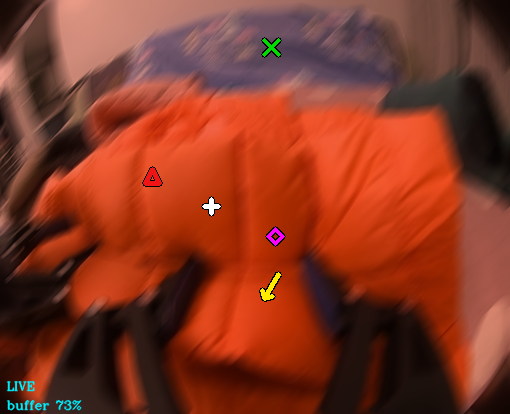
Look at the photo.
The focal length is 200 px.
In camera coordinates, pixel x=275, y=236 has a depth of one hundred two millimetres.
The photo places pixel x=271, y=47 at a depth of six hundred eighty-six millimetres.
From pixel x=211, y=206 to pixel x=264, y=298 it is fifty-two millimetres.
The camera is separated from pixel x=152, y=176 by ninety-seven millimetres.
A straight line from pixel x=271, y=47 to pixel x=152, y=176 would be nine hundred fifty-four millimetres long.
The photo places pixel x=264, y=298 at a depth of eighty-five millimetres.
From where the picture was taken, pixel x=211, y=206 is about ninety-six millimetres away.
